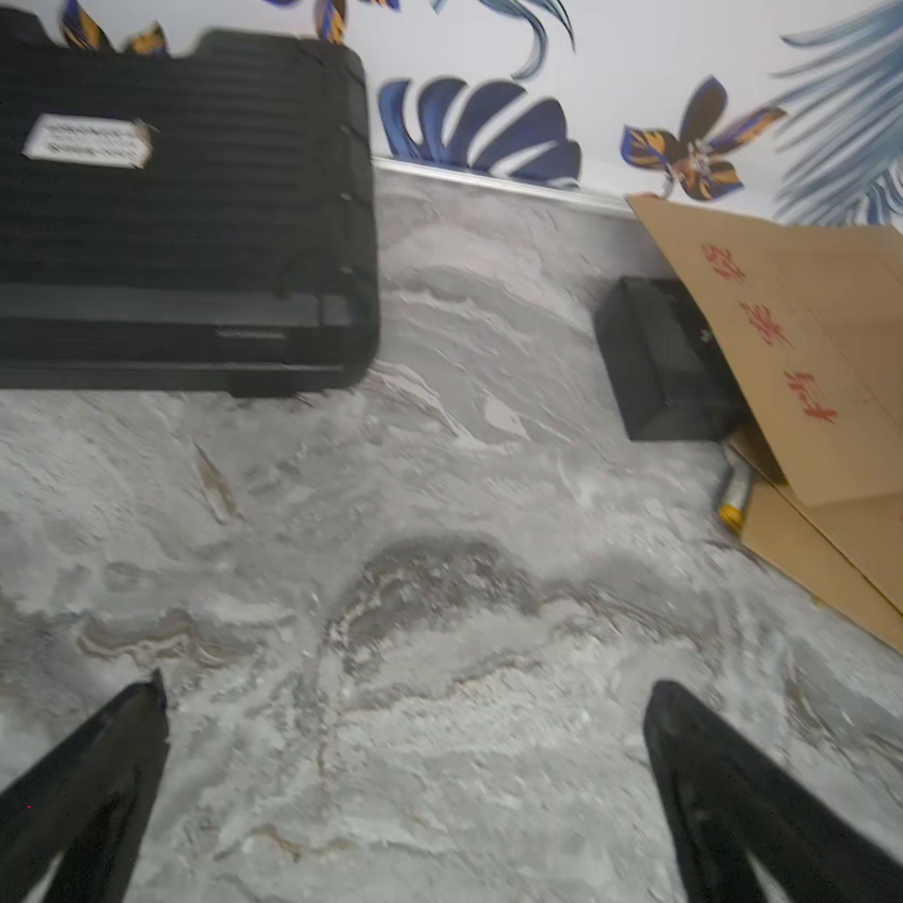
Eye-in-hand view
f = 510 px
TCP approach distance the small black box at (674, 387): 23.3 cm
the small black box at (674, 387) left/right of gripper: right
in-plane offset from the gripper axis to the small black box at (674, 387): 17.0 cm right, 3.5 cm down
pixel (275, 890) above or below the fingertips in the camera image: below
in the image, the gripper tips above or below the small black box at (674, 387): below
